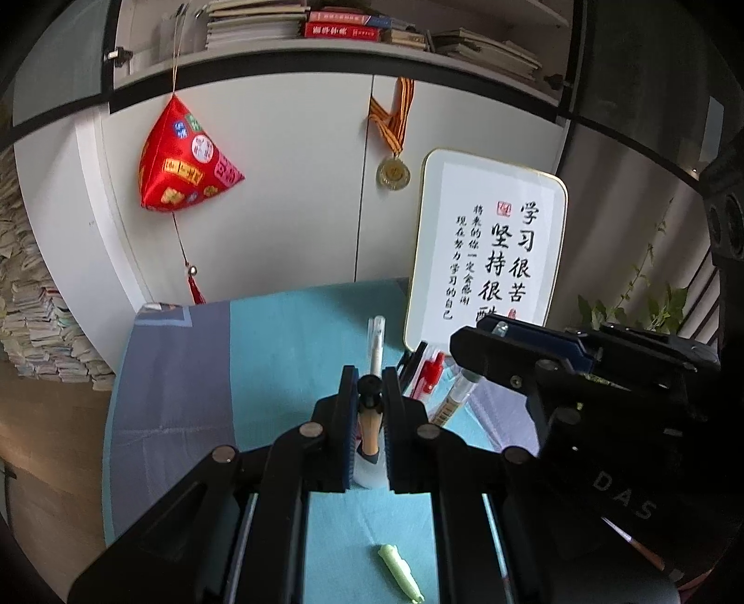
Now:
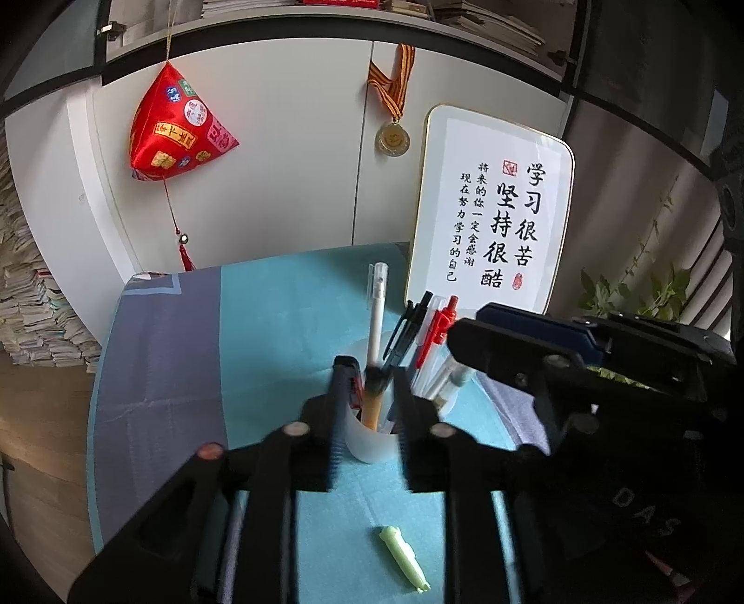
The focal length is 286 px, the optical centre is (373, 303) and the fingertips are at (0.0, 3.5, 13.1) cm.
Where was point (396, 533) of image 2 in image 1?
[393, 550]
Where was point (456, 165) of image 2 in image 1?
[452, 208]
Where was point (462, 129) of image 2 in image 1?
[458, 173]
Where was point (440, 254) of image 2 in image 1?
[436, 295]
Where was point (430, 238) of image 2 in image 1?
[427, 279]
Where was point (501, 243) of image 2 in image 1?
[495, 281]
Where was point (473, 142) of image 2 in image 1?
[469, 185]
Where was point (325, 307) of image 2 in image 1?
[330, 343]
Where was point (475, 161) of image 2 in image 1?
[471, 204]
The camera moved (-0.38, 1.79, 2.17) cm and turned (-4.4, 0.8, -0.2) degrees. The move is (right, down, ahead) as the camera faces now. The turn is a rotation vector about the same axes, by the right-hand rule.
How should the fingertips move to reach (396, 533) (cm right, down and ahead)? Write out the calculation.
Match in image 1: (393, 550)
Lens distortion: too large to triangulate
Depth ≈ 16.2 cm
Right of the camera ≈ 1.7 cm
Down from the camera ≈ 17.3 cm
Offset = (right, down, depth) - fingertips = (1.7, 17.3, 16.2) - (0.0, 3.5, 13.1) = (1.7, 13.8, 3.1) cm
Between the fingers? no
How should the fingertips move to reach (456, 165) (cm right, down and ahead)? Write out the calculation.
Match in image 1: (452, 208)
Lens distortion: too large to triangulate
Depth ≈ 25.7 cm
Right of the camera ≈ 8.4 cm
Down from the camera ≈ -14.0 cm
Offset = (right, down, depth) - fingertips = (8.4, -14.0, 25.7) - (0.0, 3.5, 13.1) = (8.4, -17.5, 12.6) cm
Between the fingers? no
